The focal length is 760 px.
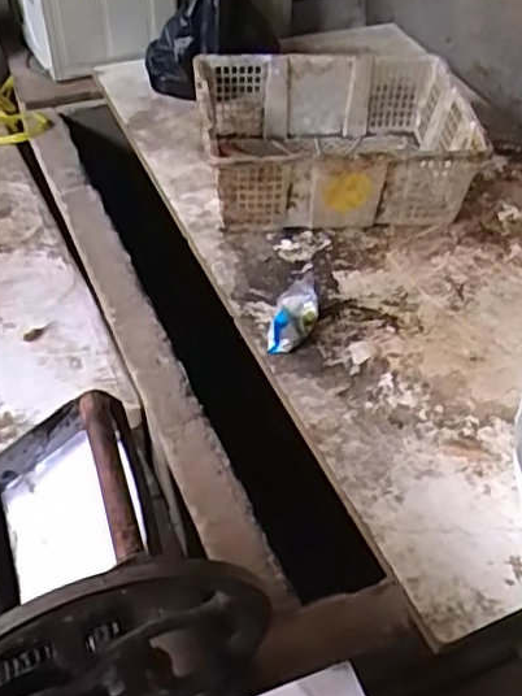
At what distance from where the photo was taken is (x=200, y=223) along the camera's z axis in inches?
53.82

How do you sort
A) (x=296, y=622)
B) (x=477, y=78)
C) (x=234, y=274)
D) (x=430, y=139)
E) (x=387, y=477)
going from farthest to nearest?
(x=477, y=78) > (x=430, y=139) > (x=234, y=274) > (x=387, y=477) > (x=296, y=622)

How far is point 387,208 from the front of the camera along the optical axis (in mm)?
1336

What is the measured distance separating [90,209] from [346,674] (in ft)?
3.428

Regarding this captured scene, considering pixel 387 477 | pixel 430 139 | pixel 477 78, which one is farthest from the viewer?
pixel 477 78

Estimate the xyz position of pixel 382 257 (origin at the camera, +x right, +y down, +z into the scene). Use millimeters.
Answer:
(209, -155, 1311)

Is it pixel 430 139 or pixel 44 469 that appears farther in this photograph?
pixel 430 139

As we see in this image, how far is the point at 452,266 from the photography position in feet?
4.225

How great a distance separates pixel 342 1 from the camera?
208.3cm

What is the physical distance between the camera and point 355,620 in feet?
2.879

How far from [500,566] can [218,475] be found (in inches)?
14.68

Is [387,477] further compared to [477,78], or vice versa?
[477,78]

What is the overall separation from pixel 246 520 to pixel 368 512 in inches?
6.13

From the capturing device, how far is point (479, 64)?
5.519ft

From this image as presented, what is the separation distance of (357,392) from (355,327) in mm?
136

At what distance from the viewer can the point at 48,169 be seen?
1517 mm

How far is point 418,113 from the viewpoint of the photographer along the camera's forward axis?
1525mm

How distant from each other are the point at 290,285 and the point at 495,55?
80.8 cm

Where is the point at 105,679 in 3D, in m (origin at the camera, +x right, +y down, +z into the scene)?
(-0.119, 0.256, 0.588)

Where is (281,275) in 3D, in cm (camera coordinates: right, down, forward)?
(3.4, -12.0, 128.0)

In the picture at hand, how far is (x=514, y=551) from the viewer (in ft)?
2.987

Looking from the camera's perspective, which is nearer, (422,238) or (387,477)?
(387,477)

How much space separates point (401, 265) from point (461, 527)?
51.3cm
